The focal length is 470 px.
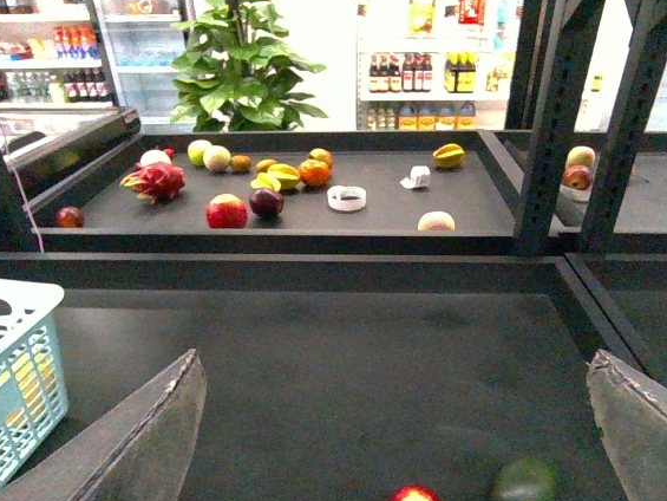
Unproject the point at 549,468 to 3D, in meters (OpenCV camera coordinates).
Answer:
(0.239, 0.241, 0.507)

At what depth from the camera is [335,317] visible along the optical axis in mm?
824

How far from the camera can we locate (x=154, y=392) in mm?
84

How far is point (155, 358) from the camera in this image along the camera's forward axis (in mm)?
749

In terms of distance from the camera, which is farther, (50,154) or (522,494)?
(50,154)

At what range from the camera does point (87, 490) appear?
6.5 centimetres

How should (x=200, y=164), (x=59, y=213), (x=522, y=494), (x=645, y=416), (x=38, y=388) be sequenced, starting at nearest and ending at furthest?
(x=645, y=416) → (x=522, y=494) → (x=38, y=388) → (x=59, y=213) → (x=200, y=164)

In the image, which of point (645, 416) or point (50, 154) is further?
point (50, 154)

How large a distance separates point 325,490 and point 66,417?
1.224ft

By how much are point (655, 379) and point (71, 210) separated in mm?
1137

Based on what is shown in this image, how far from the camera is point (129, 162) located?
59.30 inches

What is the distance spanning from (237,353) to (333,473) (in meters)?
0.26

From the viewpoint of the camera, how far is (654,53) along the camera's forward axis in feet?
2.29

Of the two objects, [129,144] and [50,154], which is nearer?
[50,154]

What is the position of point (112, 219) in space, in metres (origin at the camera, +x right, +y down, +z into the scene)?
(-0.546, -0.078, 1.177)

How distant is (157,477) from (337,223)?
1.05 metres

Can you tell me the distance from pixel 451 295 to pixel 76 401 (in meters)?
0.63

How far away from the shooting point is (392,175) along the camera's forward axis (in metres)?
1.38

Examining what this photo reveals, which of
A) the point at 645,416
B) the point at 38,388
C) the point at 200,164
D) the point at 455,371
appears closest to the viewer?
the point at 645,416

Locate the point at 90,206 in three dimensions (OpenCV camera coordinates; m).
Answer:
(-0.635, -0.116, 1.242)

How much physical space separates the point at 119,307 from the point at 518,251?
0.74m

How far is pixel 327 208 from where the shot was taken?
119.5 centimetres

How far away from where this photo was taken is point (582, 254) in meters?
0.87
